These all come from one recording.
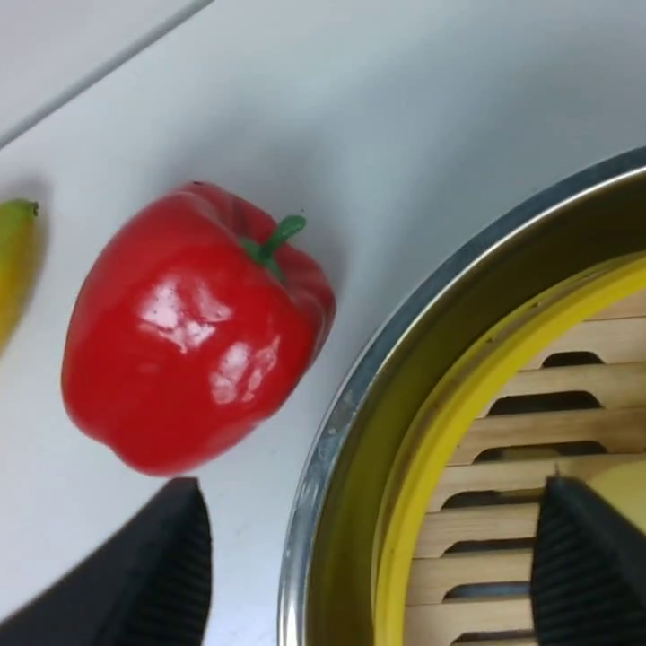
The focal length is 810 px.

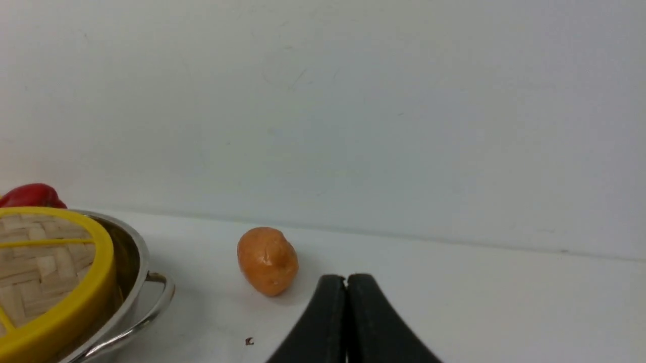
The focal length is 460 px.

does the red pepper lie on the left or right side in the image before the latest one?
Left.
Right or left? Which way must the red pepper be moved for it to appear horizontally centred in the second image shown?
Right.
